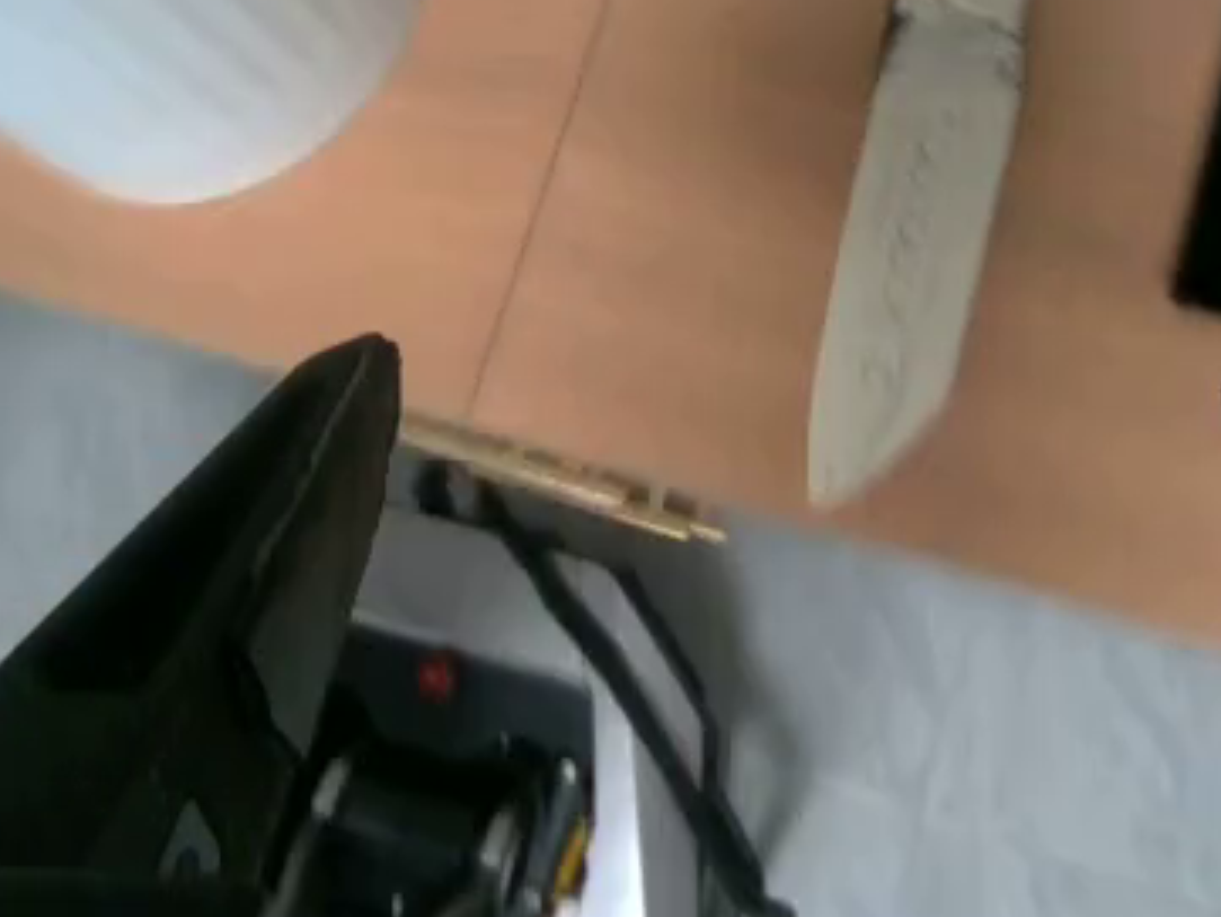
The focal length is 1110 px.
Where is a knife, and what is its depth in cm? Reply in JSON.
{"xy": [952, 65], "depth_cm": 34.5}
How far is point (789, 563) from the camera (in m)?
1.107
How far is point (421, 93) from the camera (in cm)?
37.1
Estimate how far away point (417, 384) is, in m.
0.356
